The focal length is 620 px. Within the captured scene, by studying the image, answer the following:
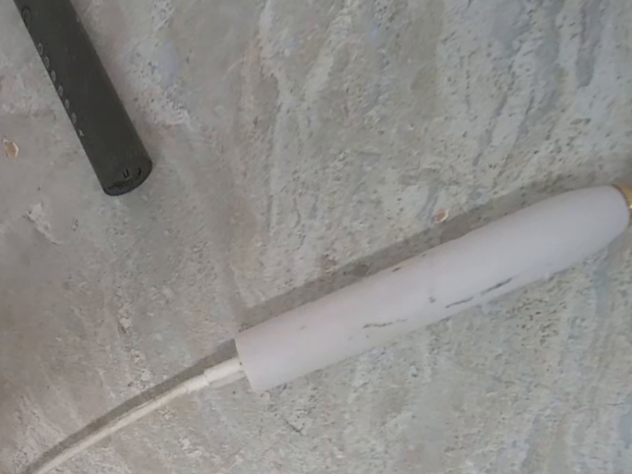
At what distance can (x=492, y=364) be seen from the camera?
0.863 feet

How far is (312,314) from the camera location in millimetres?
251

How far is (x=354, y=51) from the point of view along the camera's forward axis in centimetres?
29.6

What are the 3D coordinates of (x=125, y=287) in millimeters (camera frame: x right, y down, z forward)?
(-88, 21, 281)

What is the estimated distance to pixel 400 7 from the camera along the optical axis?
0.298m

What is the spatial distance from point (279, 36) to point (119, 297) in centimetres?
12.7

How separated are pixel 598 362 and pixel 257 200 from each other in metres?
0.140

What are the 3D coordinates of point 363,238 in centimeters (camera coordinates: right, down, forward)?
(1.7, 0.3, 27.8)

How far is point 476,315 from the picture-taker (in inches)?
10.57

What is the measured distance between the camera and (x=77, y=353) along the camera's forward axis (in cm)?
27.5

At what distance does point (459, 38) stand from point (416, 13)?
0.020 metres

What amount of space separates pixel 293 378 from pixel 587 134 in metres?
0.134

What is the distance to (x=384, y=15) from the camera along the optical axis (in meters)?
0.298

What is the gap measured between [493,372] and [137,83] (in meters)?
0.195

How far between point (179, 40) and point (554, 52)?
0.492ft

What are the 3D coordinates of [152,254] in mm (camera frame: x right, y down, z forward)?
(-75, 7, 283)

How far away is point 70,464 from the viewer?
0.263 meters

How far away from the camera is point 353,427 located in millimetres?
260
